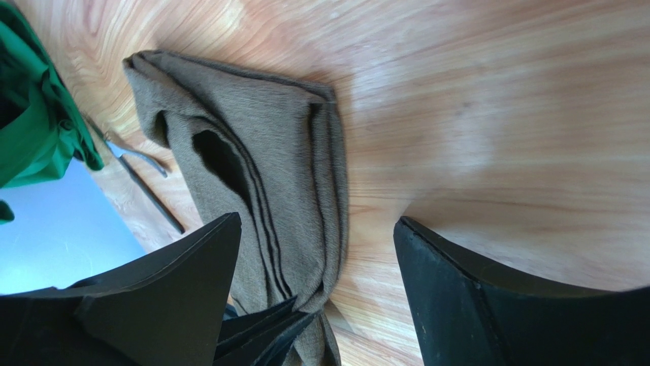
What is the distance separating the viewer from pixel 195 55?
7.47 inches

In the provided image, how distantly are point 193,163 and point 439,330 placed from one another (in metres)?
0.184

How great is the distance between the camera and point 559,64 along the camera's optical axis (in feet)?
0.270

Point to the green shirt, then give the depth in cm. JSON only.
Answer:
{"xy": [34, 129], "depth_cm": 45.0}

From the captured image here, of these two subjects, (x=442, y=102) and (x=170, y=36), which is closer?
(x=442, y=102)

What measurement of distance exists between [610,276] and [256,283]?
0.718 feet

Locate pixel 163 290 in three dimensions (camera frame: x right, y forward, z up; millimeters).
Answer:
(-37, 77, -26)

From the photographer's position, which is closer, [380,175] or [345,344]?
[380,175]

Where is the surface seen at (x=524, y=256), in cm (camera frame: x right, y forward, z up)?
(7.4, 11.8, -2.7)

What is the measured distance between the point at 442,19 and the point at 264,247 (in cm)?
17.5

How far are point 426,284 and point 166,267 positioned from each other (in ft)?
0.265

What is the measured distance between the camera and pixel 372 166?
145 mm

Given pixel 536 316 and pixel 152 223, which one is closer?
pixel 536 316

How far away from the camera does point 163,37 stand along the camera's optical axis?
0.664 ft

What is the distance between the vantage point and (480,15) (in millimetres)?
88

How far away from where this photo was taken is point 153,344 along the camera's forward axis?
0.073m

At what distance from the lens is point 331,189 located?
0.537ft

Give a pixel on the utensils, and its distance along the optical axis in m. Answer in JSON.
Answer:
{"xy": [153, 196], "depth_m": 0.428}

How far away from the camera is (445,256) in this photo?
9.3cm
